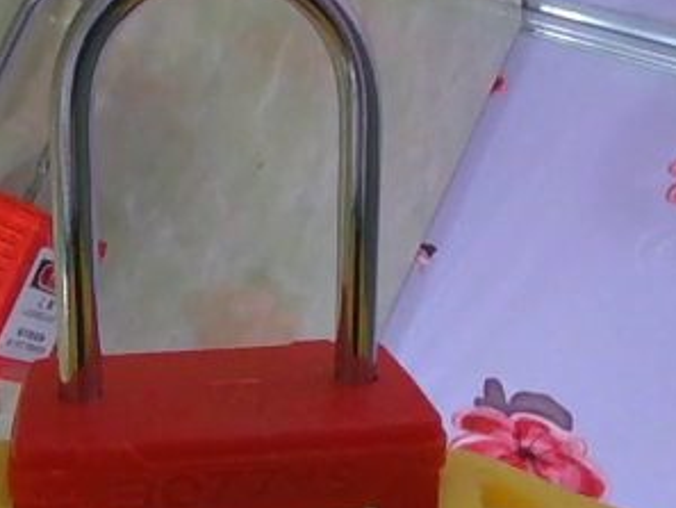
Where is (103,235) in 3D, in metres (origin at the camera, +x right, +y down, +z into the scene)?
(-0.078, -0.006, 0.291)

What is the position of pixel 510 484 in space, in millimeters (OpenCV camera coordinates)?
(15, 20, 85)

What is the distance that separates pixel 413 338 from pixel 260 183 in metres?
0.408

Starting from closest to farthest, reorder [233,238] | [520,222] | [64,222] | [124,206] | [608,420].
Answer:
[64,222], [124,206], [233,238], [608,420], [520,222]

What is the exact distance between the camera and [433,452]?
80mm

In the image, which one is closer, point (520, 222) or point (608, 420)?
point (608, 420)

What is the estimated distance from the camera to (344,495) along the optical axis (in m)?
0.079

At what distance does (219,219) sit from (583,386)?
1.516 feet

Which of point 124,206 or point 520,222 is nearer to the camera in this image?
point 124,206

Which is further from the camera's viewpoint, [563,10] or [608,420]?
[563,10]

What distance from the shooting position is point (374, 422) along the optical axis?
80mm

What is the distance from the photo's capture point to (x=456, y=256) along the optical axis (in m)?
0.793

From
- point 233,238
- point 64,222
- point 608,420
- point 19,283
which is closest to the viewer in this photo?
point 64,222

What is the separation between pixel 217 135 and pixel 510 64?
550mm

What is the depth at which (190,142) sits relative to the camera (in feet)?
1.058

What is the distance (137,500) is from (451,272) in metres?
0.724

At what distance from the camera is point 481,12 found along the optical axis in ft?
2.150

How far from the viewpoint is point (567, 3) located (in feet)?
2.658

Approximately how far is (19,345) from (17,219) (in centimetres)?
3.4

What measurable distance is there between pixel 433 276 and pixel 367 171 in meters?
0.713

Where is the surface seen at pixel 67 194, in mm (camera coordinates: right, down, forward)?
(-24, -5, 78)

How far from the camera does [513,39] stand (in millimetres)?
801

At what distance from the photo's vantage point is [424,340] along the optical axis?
77.7cm
